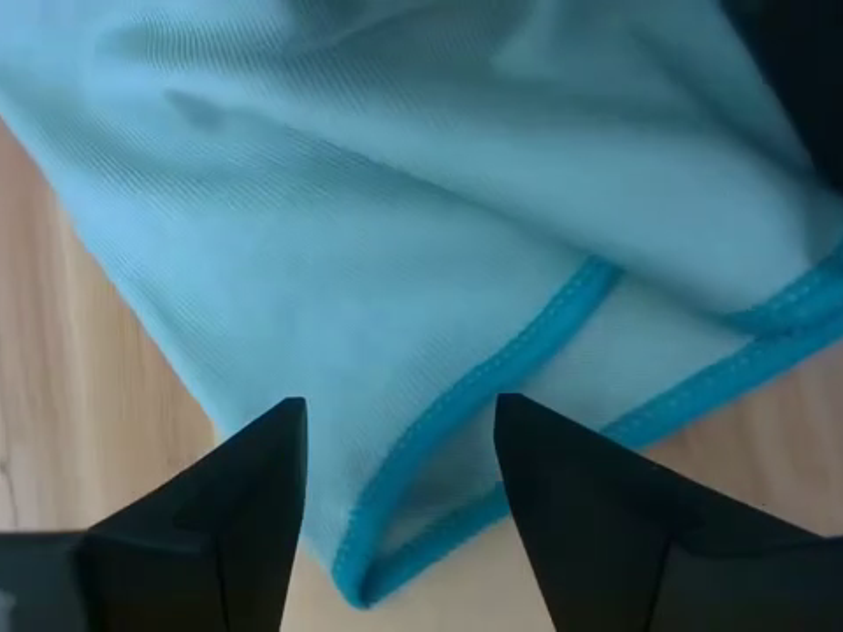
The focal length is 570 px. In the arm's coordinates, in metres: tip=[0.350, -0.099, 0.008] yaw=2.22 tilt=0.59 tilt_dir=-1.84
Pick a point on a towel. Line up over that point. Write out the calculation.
Towel: at (429, 204)
Spot straight below the gripper: (417, 417)
Gap right in the picture ~ 0.004 m
Gap up in the picture ~ 0.046 m
Picture right, in the arm's axes = (cos(yaw), sin(yaw)) = (cos(2.22), sin(2.22)) = (-0.605, 0.797)
Picture up, in the arm's axes = (-sin(yaw), cos(yaw)) = (-0.797, -0.605)
Move = gap right * picture right + gap up * picture up = 0.004 * (-0.605, 0.797) + 0.046 * (-0.797, -0.605) = (-0.039, -0.025) m
New position = tip + move = (0.350, -0.099) + (-0.039, -0.025) = (0.311, -0.124) m
Length of the move = sqrt((-0.039)**2 + (-0.025)**2) = 0.046 m
Lined up before the move (within 0.02 m)? 0.046 >= 0.02, so no
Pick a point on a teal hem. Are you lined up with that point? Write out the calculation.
Teal hem: at (366, 576)
Spot straight below the gripper: (417, 417)
Gap right in the picture ~ -0.013 m
Gap up in the picture ~ -0.035 m
Picture right, in the arm's axes = (cos(yaw), sin(yaw)) = (cos(2.22), sin(2.22)) = (-0.605, 0.797)
Picture up, in the arm's axes = (-sin(yaw), cos(yaw)) = (-0.797, -0.605)
Move = gap right * picture right + gap up * picture up = -0.013 * (-0.605, 0.797) + (-0.035) * (-0.797, -0.605) = (0.036, 0.011) m
New position = tip + move = (0.350, -0.099) + (0.036, 0.011) = (0.386, -0.088) m
Length of the move = sqrt(0.036**2 + 0.011**2) = 0.038 m
Lined up (within 0.02 m)? 0.038 >= 0.02, so no
